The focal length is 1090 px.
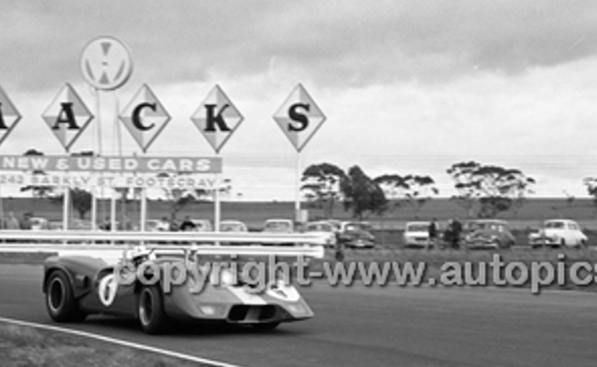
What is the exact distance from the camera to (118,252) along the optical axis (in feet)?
43.1

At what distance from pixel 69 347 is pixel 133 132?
56.0 feet

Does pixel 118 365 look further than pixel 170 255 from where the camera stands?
No

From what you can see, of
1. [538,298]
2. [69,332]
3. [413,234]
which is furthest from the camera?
[413,234]

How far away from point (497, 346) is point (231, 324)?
10.2 feet

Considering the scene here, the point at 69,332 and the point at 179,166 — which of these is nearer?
the point at 69,332

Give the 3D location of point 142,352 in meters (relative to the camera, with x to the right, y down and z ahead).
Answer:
(-1.49, 1.61, 10.51)

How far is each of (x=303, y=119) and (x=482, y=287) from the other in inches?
253

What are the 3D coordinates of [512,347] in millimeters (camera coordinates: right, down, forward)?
(2134, 1640, 10949)

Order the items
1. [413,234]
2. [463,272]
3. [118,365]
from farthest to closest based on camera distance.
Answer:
[413,234], [463,272], [118,365]

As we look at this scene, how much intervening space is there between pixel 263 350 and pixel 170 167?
16.7 meters

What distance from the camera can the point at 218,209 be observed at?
2920 centimetres

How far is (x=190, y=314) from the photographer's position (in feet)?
38.4

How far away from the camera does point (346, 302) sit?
16.0m

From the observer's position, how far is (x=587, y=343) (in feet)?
37.1

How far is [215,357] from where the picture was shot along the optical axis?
10368 millimetres

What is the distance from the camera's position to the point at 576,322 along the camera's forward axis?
13.4 metres

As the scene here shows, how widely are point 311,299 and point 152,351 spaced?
604 cm

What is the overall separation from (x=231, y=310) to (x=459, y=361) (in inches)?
114

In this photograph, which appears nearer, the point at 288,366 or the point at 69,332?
the point at 288,366

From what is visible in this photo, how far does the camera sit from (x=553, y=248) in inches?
1710

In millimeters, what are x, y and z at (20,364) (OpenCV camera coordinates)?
(-2393, 1558, 9522)

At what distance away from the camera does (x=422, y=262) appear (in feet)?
87.4
